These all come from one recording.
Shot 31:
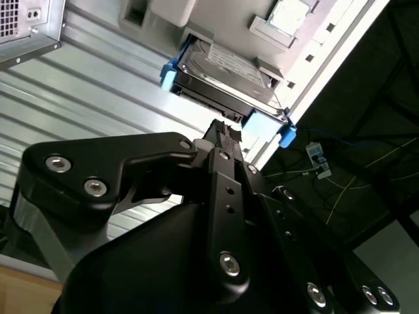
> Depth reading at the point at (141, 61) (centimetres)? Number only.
34.3
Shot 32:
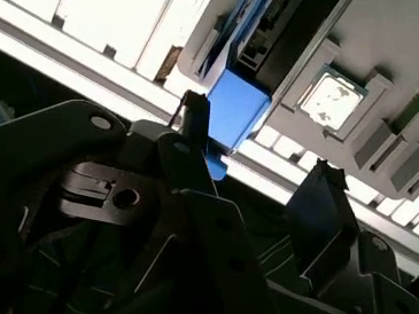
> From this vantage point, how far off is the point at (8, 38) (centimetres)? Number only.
32.9
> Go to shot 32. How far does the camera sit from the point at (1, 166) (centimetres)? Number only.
8.1
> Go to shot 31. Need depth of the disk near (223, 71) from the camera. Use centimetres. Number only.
22.7
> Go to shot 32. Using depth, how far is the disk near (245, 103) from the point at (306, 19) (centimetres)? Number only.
3.7
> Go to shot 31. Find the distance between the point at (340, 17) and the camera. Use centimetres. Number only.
30.4
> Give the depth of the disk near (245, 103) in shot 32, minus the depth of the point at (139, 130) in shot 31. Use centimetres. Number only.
-23.0
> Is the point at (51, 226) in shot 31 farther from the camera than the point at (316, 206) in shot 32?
no
